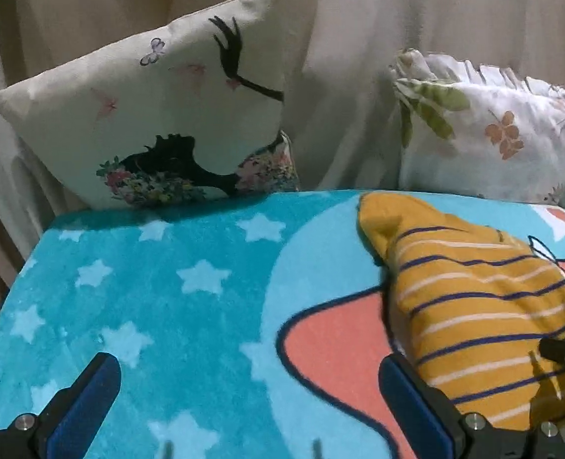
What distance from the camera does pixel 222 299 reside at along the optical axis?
293 millimetres

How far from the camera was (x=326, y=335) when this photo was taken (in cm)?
26.1

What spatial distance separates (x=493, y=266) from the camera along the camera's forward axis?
0.239 meters

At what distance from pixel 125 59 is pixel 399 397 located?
1.068 ft

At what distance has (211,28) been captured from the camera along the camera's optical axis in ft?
0.761

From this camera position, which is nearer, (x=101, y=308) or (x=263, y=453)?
(x=263, y=453)

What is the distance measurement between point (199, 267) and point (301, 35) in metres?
0.315

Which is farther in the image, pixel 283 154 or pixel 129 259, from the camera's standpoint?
pixel 283 154

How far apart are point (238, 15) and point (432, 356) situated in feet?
1.076

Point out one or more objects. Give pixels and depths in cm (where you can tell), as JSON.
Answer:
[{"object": "floral cushion", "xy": [498, 132]}, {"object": "turquoise cartoon blanket", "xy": [174, 311], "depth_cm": 28.1}]

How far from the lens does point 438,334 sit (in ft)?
0.656

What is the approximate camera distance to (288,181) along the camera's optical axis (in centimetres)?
44.3

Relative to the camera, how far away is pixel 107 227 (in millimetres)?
388

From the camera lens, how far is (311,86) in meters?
0.380

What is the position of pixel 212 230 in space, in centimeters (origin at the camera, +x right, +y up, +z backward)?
(-8.6, -0.1, -37.3)

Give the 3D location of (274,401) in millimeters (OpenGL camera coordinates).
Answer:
(-4, -135, -215)

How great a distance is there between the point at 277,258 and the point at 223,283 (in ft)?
0.216

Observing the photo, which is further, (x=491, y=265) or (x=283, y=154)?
(x=283, y=154)
